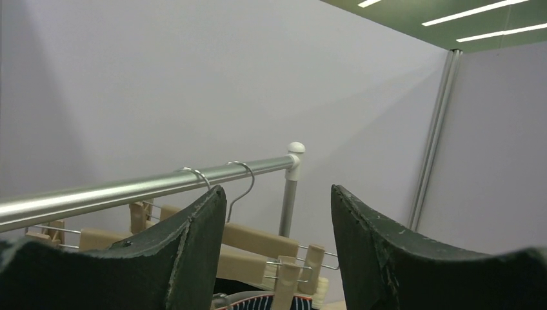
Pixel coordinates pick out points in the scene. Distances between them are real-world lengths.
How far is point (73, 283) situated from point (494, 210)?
1.039 meters

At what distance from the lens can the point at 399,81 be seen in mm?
921

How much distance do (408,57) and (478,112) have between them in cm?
29.2

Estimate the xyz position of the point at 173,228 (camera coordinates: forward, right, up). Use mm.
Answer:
(87, -33, -23)

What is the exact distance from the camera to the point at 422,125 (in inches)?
39.71

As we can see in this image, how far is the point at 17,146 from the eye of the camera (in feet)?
1.795

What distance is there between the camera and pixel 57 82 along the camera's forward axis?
55.6 centimetres

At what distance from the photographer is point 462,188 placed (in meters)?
0.916

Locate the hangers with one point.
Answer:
(258, 242)

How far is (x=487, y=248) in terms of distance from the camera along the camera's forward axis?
2.671 ft

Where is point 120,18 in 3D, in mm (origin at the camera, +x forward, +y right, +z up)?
(576, -328, 285)

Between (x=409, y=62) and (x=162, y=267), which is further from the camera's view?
(x=409, y=62)

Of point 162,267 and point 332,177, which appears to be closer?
point 162,267

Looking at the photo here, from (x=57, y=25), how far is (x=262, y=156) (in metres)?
0.520

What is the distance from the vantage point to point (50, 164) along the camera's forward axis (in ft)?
1.879

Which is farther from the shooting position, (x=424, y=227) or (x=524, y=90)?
(x=424, y=227)

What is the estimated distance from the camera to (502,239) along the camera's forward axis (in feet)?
2.581

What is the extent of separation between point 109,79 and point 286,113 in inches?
16.77
